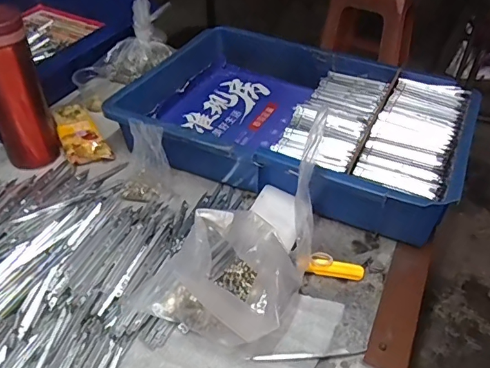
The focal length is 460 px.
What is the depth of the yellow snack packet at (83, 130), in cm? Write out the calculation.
Opposite edges: (65, 105), (94, 162)
Real size across the line of sight ≈ 8.5 cm
Size in pixels = √((94 − 65)² + (162 − 105)²) = 64 px
Distance from the camera = focal length × real size / size in pixels = 460 × 8.5 / 64 = 61.1 cm
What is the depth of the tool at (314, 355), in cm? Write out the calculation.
Opposite edges: (248, 360), (365, 352)
Real size across the line of sight ≈ 10.5 cm
Size in pixels = √((365 − 248)² + (360 − 352)²) = 117 px
Distance from the camera = focal length × real size / size in pixels = 460 × 10.5 / 117 = 41.3 cm
